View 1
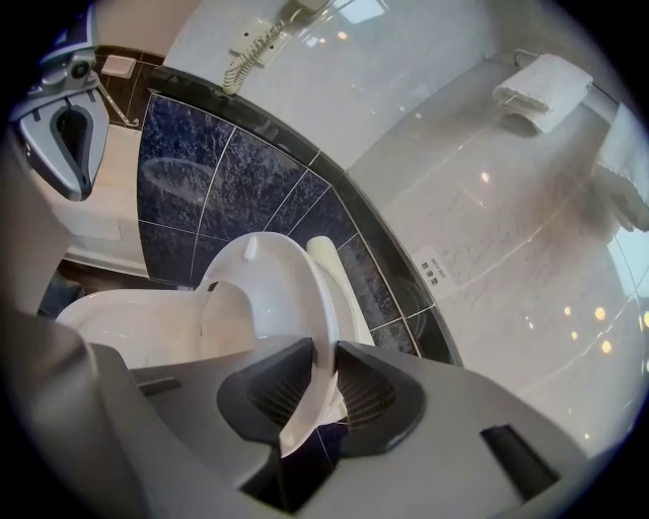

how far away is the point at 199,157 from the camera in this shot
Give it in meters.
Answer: Along the camera's viewing axis, the point at 199,157 is 0.28 metres out.
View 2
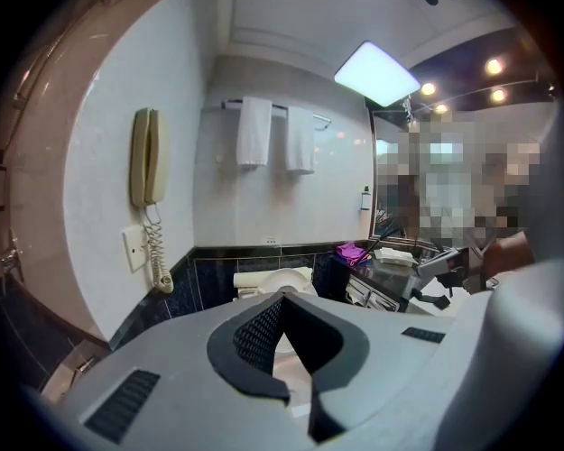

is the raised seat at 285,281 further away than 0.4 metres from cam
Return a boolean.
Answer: true
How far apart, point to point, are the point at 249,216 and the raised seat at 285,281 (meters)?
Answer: The actual distance between the point at 249,216 and the raised seat at 285,281 is close to 0.36 metres.
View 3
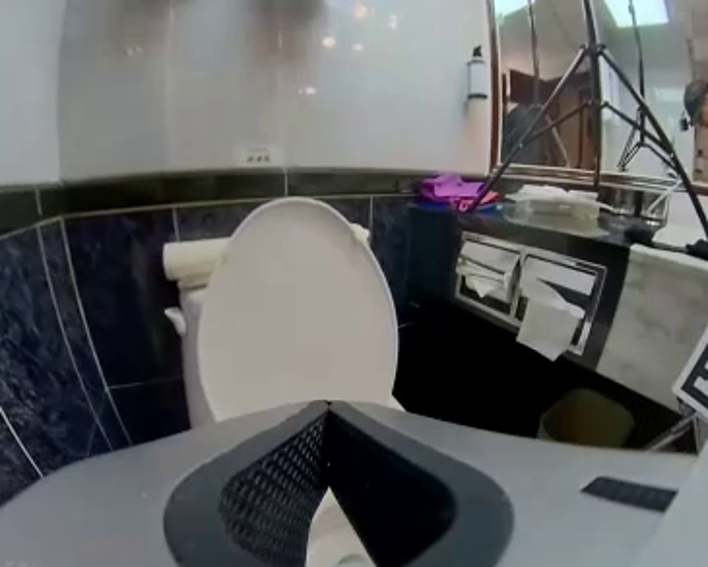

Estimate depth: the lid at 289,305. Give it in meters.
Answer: The depth of the lid at 289,305 is 0.47 metres.
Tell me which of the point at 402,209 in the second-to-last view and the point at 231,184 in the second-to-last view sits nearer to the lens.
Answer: Weighing the point at 402,209 in the second-to-last view against the point at 231,184 in the second-to-last view for camera distance, the nearer is the point at 231,184 in the second-to-last view.
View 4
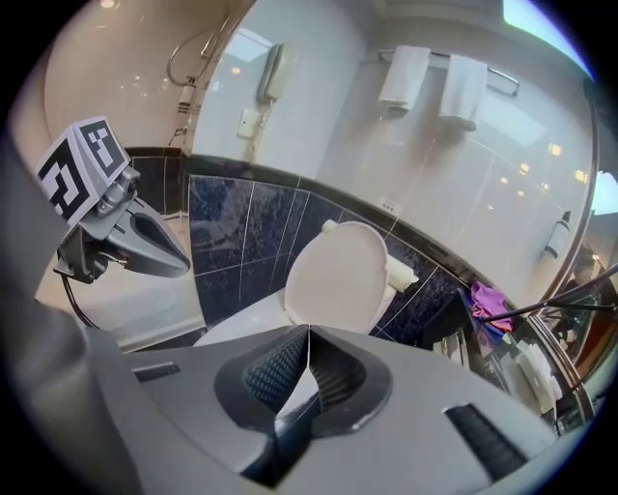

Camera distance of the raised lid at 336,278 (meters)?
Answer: Seen from the camera, the raised lid at 336,278 lies at a depth of 0.49 metres.
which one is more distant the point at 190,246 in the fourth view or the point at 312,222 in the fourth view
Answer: Between the point at 312,222 in the fourth view and the point at 190,246 in the fourth view, the one that lies farther from the camera is the point at 312,222 in the fourth view.
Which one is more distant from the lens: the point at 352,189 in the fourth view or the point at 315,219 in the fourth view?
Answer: As for the point at 352,189 in the fourth view and the point at 315,219 in the fourth view, the farther away is the point at 315,219 in the fourth view.
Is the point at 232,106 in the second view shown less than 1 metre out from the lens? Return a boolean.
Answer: true
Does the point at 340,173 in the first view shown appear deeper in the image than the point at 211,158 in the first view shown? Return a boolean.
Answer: true
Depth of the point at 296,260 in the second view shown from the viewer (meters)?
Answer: The range from the camera to the point at 296,260 in the second view shown is 0.80 metres.
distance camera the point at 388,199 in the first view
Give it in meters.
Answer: In camera coordinates, the point at 388,199 in the first view has a depth of 0.34 metres.
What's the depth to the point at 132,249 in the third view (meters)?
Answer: The range from the camera to the point at 132,249 in the third view is 0.49 metres.
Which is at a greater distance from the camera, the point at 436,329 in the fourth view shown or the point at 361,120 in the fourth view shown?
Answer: Comparing the point at 361,120 in the fourth view shown and the point at 436,329 in the fourth view shown, the more distant object is the point at 361,120 in the fourth view shown.
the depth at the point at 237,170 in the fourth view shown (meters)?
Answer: The camera is separated from the point at 237,170 in the fourth view shown by 0.44 metres.
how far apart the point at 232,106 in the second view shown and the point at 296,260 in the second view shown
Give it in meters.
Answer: Straight-line distance, the point at 232,106 in the second view shown to the point at 296,260 in the second view shown: 0.93 metres.
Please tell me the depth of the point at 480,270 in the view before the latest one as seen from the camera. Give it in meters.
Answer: The point at 480,270 in the view before the latest one lies at roughly 0.63 metres from the camera.
